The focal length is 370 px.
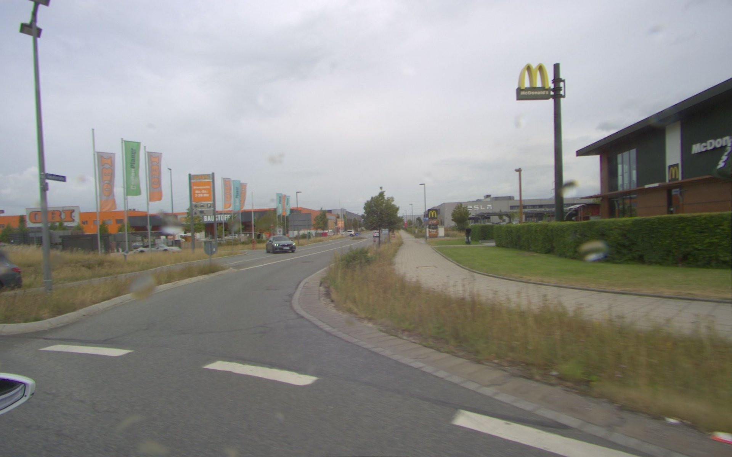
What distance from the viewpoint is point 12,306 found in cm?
780

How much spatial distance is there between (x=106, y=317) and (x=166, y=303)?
5.25 ft

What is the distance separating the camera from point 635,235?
12.5 m

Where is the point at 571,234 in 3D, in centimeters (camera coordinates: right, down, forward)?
(810, -3, 1480)

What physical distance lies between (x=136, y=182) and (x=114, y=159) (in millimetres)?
3291

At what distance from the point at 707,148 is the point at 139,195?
43.4 m

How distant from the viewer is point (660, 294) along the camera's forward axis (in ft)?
24.1

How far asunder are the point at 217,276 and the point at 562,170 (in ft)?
143

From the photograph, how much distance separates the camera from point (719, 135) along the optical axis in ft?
82.9

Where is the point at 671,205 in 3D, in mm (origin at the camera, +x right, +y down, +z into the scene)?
(24918, -2403, 30616)

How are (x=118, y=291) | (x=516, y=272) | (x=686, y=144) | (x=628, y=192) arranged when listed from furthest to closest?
1. (x=628, y=192)
2. (x=686, y=144)
3. (x=516, y=272)
4. (x=118, y=291)

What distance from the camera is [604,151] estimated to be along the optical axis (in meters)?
40.4

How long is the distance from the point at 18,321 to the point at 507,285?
415 inches

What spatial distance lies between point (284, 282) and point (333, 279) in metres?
1.87

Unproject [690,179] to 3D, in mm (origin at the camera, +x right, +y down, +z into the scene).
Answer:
(22415, -3697, 25899)

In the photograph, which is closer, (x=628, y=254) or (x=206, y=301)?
(x=206, y=301)

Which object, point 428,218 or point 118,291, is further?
point 428,218

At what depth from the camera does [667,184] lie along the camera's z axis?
28284 mm

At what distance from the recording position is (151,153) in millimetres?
34228

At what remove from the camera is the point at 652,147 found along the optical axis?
32517 millimetres

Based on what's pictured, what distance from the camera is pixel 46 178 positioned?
372 inches

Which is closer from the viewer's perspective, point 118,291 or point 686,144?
point 118,291

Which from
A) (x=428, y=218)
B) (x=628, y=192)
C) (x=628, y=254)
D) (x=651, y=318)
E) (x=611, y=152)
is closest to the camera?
(x=651, y=318)
